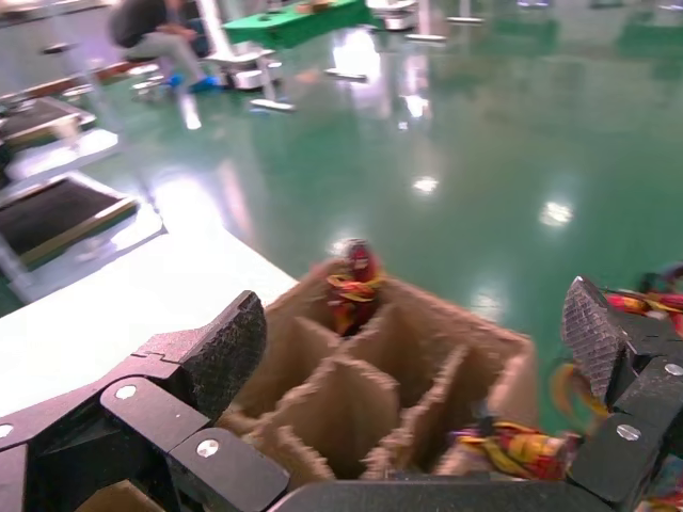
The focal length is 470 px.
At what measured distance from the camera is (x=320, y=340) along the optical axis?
523 mm

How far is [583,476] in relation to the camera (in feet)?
0.214

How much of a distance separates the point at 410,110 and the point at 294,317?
289.9cm

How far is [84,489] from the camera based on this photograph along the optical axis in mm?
92

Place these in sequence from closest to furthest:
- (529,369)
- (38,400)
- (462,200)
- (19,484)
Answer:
(19,484), (529,369), (38,400), (462,200)

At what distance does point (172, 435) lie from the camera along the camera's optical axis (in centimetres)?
8.1

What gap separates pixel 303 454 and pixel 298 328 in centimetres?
16.1

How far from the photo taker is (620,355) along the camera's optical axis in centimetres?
10.7

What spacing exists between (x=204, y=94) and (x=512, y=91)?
2.736m

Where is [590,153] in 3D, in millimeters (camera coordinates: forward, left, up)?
(2323, -1299, 538)

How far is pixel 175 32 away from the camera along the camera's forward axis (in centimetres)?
381.9

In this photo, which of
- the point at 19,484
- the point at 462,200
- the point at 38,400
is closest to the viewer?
the point at 19,484

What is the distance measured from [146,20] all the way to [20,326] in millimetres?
3446

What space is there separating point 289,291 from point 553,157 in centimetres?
224.0

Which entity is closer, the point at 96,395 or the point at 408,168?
the point at 96,395

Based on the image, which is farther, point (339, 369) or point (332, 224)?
point (332, 224)

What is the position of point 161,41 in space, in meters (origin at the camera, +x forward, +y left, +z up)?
(3.799, 1.410, 1.698)

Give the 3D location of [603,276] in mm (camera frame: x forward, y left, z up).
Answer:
(1654, -977, -78)

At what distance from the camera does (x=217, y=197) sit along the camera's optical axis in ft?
8.944

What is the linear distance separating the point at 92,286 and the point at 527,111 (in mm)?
2640

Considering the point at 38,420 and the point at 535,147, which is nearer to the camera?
the point at 38,420

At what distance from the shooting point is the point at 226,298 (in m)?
0.977

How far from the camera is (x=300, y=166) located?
283.0cm
